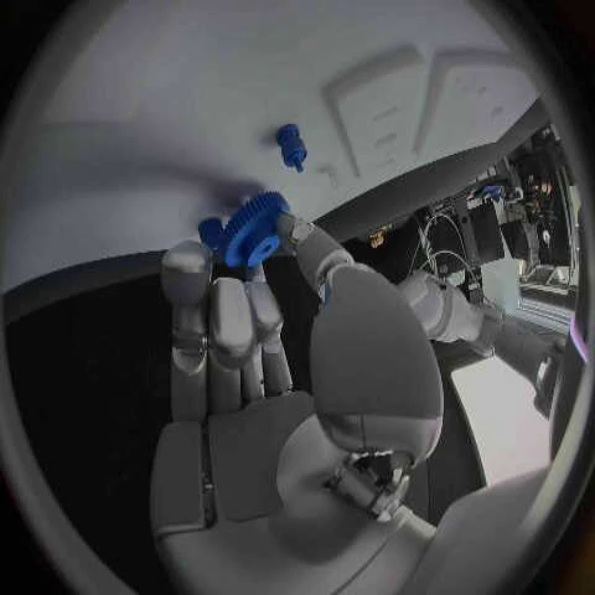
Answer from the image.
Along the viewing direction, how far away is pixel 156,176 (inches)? It's 2.4 in away.
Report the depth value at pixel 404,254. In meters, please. Maybe 2.498 m.
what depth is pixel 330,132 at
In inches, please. Roughly 3.4 in from the viewpoint.
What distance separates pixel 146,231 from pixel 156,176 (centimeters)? Straight line: 4.9 cm.
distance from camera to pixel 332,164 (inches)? I'd say 4.9 in.
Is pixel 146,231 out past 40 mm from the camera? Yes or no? yes
